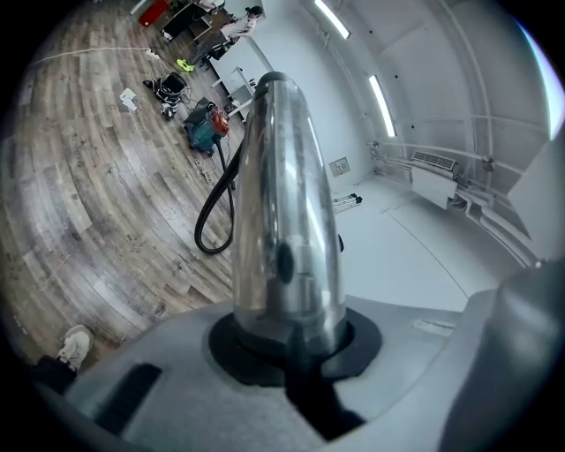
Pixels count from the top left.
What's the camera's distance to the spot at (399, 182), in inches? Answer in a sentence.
In camera coordinates, the spot at (399, 182) has a depth of 109 inches.
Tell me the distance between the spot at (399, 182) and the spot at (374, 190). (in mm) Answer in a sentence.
The distance of the spot at (399, 182) from the spot at (374, 190) is about 710 millimetres.
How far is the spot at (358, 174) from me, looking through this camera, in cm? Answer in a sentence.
The spot at (358, 174) has a depth from the camera of 370 centimetres.
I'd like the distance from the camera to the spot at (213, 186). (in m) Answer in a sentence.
Looking through the camera, the spot at (213, 186) is about 1.28 metres away.
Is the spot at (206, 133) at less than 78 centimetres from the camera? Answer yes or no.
No
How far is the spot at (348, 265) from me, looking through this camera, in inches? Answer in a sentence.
The spot at (348, 265) sits 74 inches from the camera.
